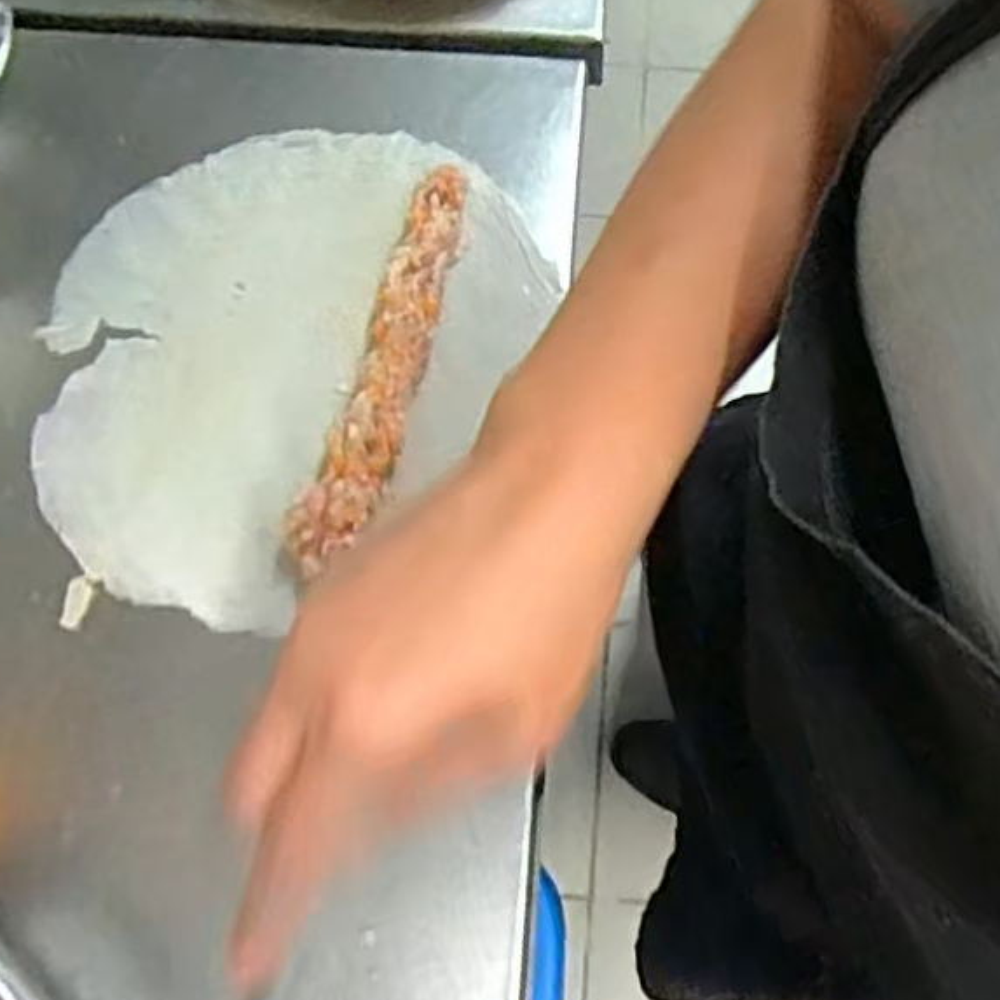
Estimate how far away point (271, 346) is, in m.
0.436
